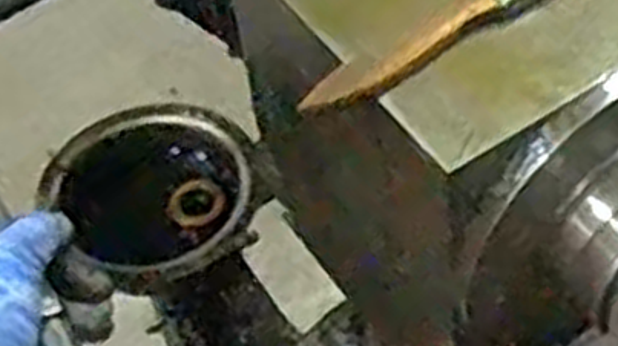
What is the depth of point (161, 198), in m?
0.699
